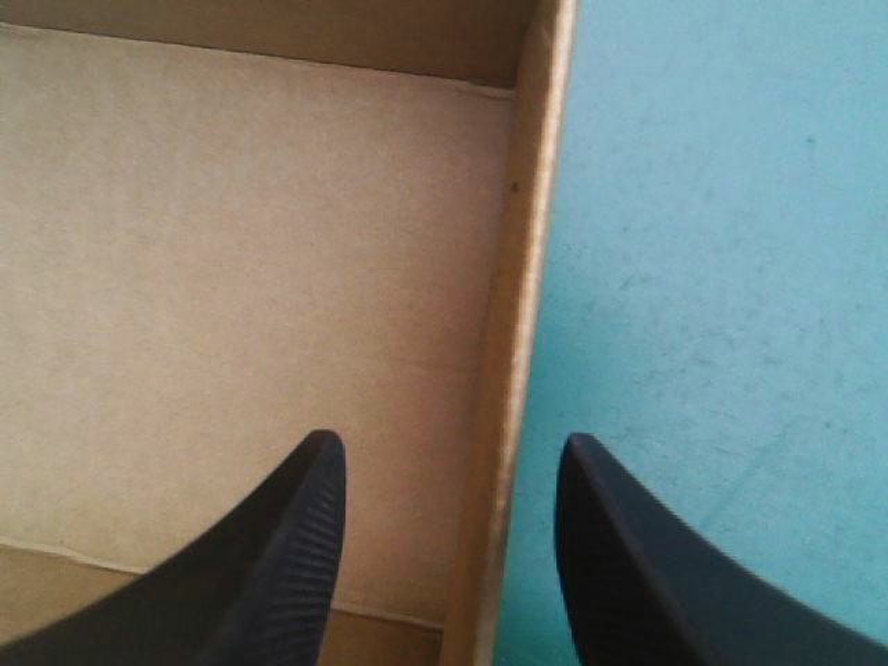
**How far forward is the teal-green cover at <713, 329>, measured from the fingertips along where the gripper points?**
9.4 centimetres

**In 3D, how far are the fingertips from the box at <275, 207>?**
13.1 centimetres

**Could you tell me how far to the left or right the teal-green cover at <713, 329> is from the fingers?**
right by 8.2 centimetres

